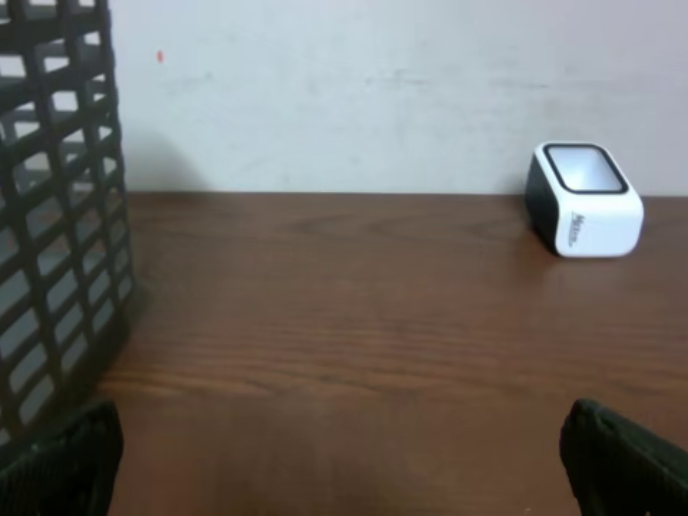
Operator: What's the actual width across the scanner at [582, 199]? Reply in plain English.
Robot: Width-wise, the scanner at [582, 199] comes in at 11.5 cm.
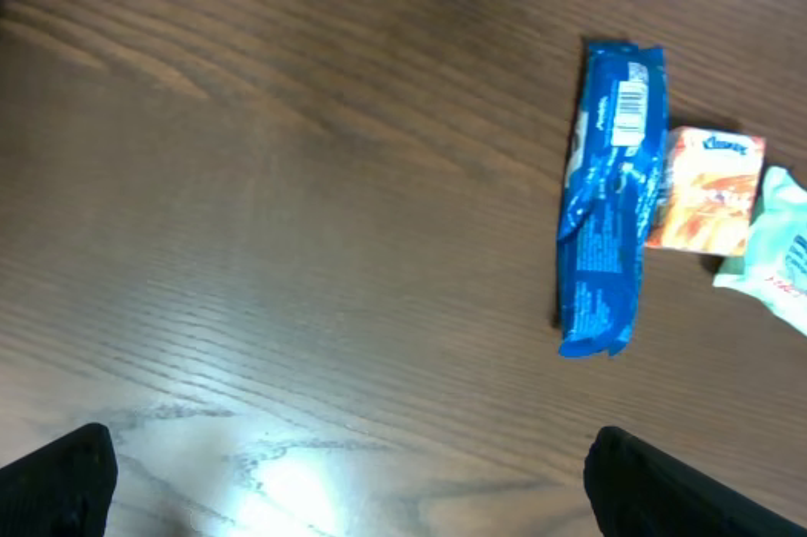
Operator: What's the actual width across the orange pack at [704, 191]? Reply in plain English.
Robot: Width-wise, the orange pack at [704, 191] comes in at 5.4 cm.
